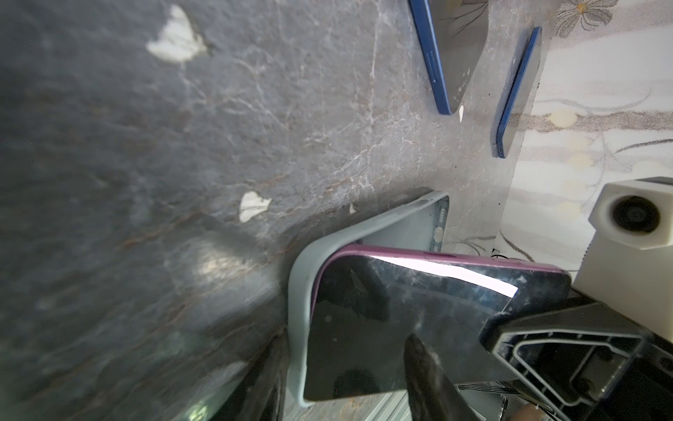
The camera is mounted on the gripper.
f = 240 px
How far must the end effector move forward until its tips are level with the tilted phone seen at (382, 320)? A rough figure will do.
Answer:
8 millimetres
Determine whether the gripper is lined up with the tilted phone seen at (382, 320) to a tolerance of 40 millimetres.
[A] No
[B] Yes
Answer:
[B] Yes
